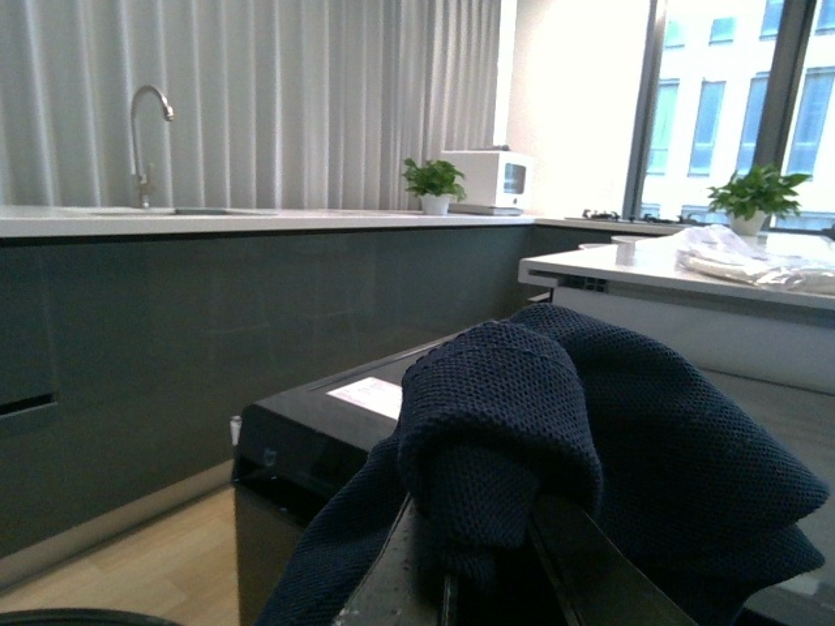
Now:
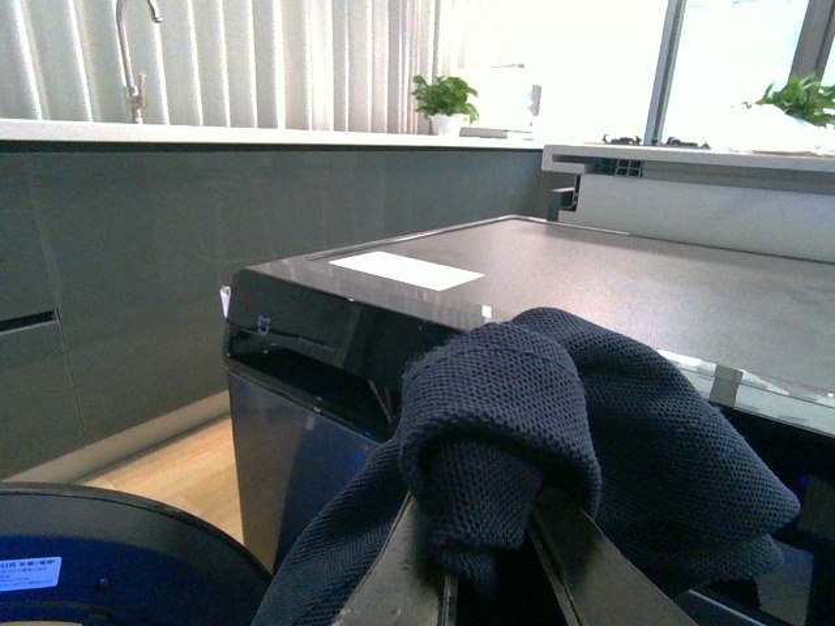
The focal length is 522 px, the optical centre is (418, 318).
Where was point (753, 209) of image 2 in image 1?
[704, 327]
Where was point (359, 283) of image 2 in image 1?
[354, 420]
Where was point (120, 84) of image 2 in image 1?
[129, 172]
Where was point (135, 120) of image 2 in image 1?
[141, 205]
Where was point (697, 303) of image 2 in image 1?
hidden
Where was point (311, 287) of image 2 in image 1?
[312, 429]
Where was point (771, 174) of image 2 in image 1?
[718, 298]
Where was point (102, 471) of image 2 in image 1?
[88, 552]
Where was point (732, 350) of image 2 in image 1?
hidden
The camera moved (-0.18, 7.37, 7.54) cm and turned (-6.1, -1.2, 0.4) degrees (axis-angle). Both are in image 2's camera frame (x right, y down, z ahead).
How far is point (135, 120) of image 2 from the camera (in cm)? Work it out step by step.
Same point in image 1: (141, 205)
Lens distortion: small
Corrected for the turn = (141, 205) rotated by (6.1, 1.2, -0.4) degrees = (146, 149)
Shift in y = 149 - 120 = 29 px
Pixels from centre = 149 - 318 = -169 px
Depth = (focal length × move down - pixels from centre × move ahead) / shift = (522 × 7.37 - (-169) × 7.54) / 29 = (3847.14 - (-1274.26)) / 29 = 5121.4 / 29 = 176.6 cm
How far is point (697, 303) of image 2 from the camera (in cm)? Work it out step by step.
Same point in image 1: hidden, so can't triangulate
Depth by eye ≈ 42.5 cm
